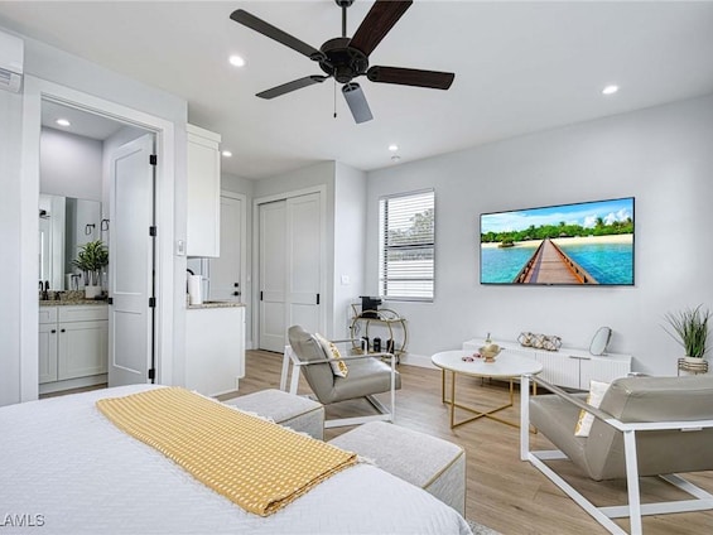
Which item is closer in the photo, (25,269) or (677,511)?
(677,511)

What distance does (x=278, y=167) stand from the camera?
554 cm

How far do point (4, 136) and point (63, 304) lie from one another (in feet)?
6.48

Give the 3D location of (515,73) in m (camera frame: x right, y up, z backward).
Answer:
(1.26, 1.53, -2.91)

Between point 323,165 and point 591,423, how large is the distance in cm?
440

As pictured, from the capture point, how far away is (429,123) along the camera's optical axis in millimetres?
3871

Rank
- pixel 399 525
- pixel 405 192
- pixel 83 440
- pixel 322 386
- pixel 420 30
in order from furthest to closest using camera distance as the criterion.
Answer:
1. pixel 405 192
2. pixel 322 386
3. pixel 420 30
4. pixel 83 440
5. pixel 399 525

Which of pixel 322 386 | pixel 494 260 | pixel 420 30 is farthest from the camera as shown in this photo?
pixel 494 260

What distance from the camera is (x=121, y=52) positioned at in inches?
106

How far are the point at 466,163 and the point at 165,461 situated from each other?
14.8 ft

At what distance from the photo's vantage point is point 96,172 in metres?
4.46

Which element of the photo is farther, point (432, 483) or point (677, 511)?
point (677, 511)

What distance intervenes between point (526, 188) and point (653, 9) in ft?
7.03

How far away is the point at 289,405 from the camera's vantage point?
218 cm

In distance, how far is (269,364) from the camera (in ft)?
16.8

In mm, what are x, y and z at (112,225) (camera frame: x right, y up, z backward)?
(-2497, 435, -3839)

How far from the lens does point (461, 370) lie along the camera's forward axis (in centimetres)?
291

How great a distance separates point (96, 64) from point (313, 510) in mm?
3453

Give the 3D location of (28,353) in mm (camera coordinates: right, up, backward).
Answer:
(-2211, -583, -2531)

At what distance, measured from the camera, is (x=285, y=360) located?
308 cm

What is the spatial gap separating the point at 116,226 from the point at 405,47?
3.23 meters

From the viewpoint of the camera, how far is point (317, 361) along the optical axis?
2813 mm

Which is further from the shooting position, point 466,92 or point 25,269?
point 466,92
